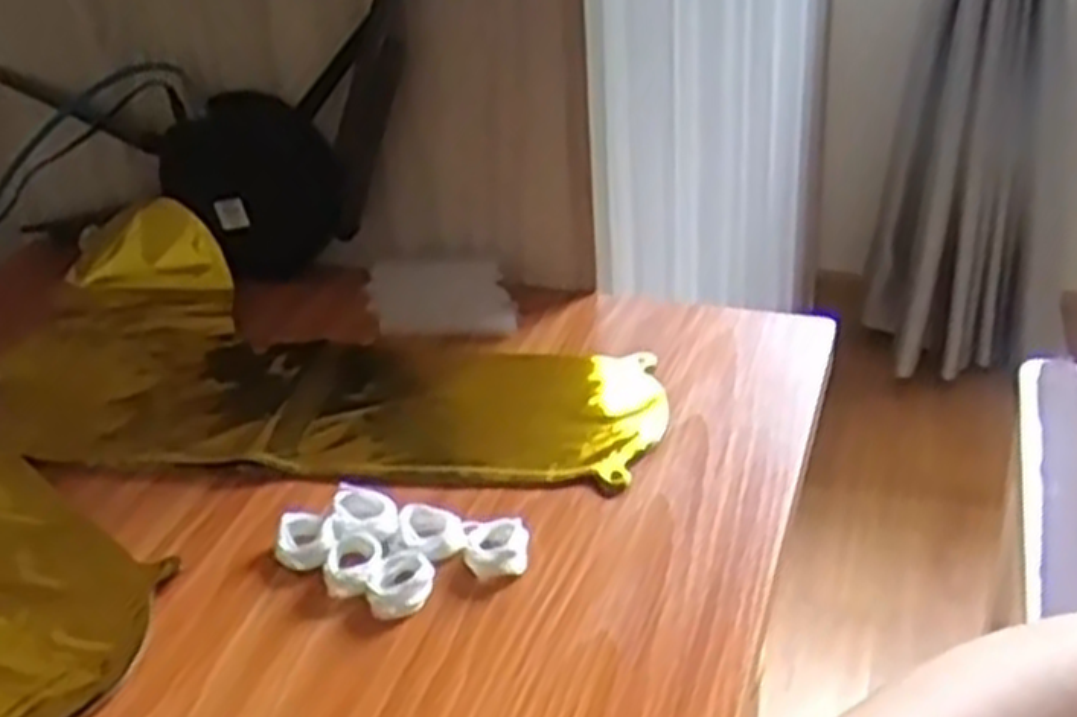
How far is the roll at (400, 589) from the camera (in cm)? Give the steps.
Edge pixels: (400, 550), (400, 619)
Real size ≈ 2.9 cm
Size in the image = 619 - 550 = 69 px
Focal length ≈ 1190 px
Depth = focal length · real size / size in the image = 1190 · 2.9 / 69 = 50.0 cm
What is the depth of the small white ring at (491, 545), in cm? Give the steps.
Edge pixels: (462, 549), (528, 549)
Real size ≈ 2.9 cm
Size in the image = 528 - 462 = 66 px
Depth = focal length · real size / size in the image = 1190 · 2.9 / 66 = 52.3 cm
